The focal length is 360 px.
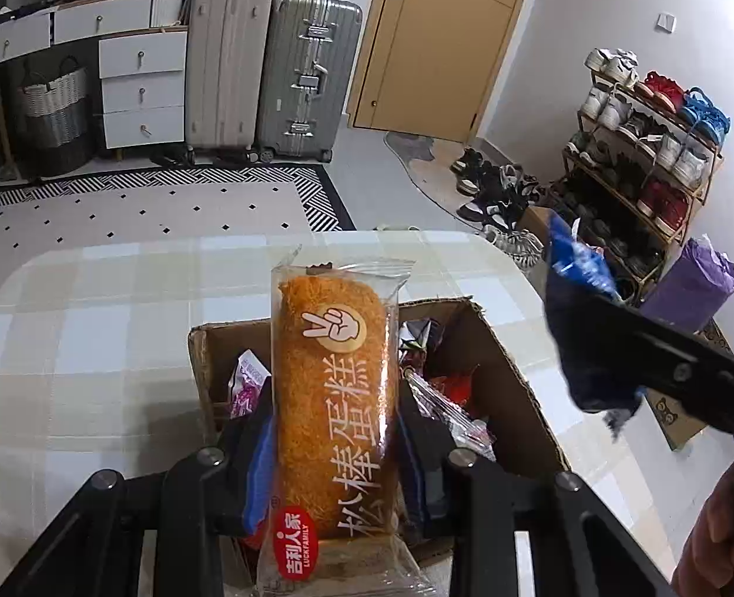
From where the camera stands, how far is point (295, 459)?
0.094 meters

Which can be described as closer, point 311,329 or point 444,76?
point 311,329

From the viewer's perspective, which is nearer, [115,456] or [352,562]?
[352,562]

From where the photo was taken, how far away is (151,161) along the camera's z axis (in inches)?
62.69

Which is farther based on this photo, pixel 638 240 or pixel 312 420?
pixel 638 240

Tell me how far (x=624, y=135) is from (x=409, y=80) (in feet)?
4.893

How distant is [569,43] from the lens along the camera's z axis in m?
1.779

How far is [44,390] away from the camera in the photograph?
0.899 feet

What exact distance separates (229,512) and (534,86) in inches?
117.31

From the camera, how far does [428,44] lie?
2044mm

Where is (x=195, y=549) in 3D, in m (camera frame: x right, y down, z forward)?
(-0.030, 0.045, 0.048)

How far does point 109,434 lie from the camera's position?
0.276 metres

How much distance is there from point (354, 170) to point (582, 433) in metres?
1.821

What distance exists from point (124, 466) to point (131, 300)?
0.218 meters

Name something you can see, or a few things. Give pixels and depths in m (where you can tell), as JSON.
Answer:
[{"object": "blue packet", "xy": [576, 273]}, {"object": "clear-wrapped floss cake", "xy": [332, 396]}, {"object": "checked tabletop", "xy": [83, 337], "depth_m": 0.334}]

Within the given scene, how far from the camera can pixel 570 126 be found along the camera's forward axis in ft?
6.516

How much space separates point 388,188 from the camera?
1.908 meters

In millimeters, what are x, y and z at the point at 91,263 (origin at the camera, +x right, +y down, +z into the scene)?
(-391, -51, 408)
